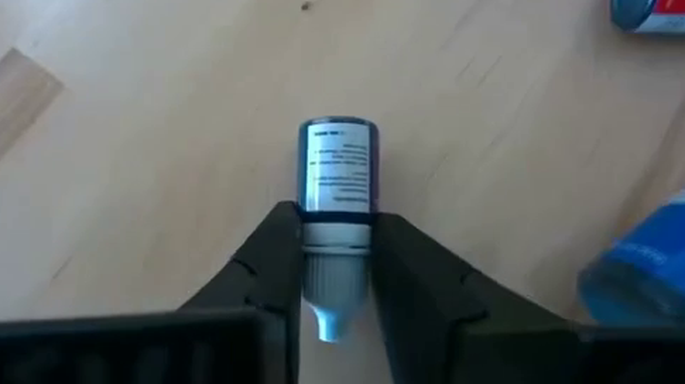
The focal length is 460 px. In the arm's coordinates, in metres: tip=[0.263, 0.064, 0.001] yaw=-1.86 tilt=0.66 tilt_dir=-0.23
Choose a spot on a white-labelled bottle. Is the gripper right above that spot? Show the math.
White-labelled bottle: at (339, 165)
Where the gripper would land: (347, 229)
Gap right in the picture ≈ -0.002 m
Gap up in the picture ≈ 0.011 m
Picture right, in the arm's axes = (cos(yaw), sin(yaw)) = (cos(-1.86), sin(-1.86)) = (-0.285, -0.958)
Picture up, in the arm's axes = (-sin(yaw), cos(yaw)) = (0.958, -0.285)
Move = gap right * picture right + gap up * picture up = -0.002 * (-0.285, -0.958) + 0.011 * (0.958, -0.285) = (0.011, -0.001) m
New position = tip + move = (0.263, 0.064) + (0.011, -0.001) = (0.274, 0.063) m
Distance to move = sqrt(0.011^2 + (-0.001)^2) = 0.011 m
Lined up (within 0.02 m)? 0.011 < 0.02, so yes
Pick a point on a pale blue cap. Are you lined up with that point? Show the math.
Pale blue cap: at (329, 315)
Where the gripper would land: (347, 229)
Gap right in the picture ≈ -0.005 m
Gap up in the picture ≈ -0.019 m
Picture right, in the arm's axes = (cos(yaw), sin(yaw)) = (cos(-1.86), sin(-1.86)) = (-0.285, -0.958)
Picture up, in the arm's axes = (-sin(yaw), cos(yaw)) = (0.958, -0.285)
Move = gap right * picture right + gap up * picture up = -0.005 * (-0.285, -0.958) + (-0.019) * (0.958, -0.285) = (-0.017, 0.010) m
New position = tip + move = (0.263, 0.064) + (-0.017, 0.010) = (0.246, 0.074) m
Distance to move = sqrt((-0.017)^2 + 0.010^2) = 0.01972 m
Lined up (within 0.02 m)? 0.01972 < 0.02, so yes
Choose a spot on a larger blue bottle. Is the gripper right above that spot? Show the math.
Larger blue bottle: at (682, 260)
Where the gripper would land: (347, 229)
Gap right in the picture ≈ 0.057 m
Gap up in the picture ≈ -0.009 m
Picture right, in the arm's axes = (cos(yaw), sin(yaw)) = (cos(-1.86), sin(-1.86)) = (-0.285, -0.958)
Picture up, in the arm's axes = (-sin(yaw), cos(yaw)) = (0.958, -0.285)
Move = gap right * picture right + gap up * picture up = 0.057 * (-0.285, -0.958) + (-0.009) * (0.958, -0.285) = (-0.025, -0.052) m
New position = tip + move = (0.263, 0.064) + (-0.025, -0.052) = (0.238, 0.012) m
Distance to move = sqrt((-0.025)^2 + (-0.052)^2) = 0.058 m
Lined up (within 0.02 m)? 0.058 >= 0.02, so no
